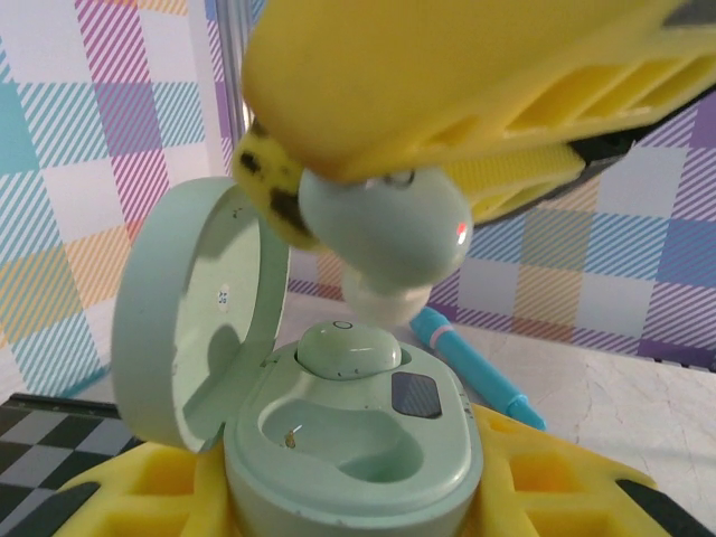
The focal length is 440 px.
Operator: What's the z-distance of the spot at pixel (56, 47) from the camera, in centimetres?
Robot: roughly 48.5 cm
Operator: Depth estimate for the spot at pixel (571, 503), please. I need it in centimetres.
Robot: roughly 5.6 cm
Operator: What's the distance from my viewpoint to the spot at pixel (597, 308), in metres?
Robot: roughly 0.633 m
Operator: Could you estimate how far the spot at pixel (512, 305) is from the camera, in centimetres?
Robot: roughly 68.8 cm
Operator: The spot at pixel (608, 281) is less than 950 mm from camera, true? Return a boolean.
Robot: true
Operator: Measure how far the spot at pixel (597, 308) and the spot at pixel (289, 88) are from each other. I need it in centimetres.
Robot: roughly 70.0 cm
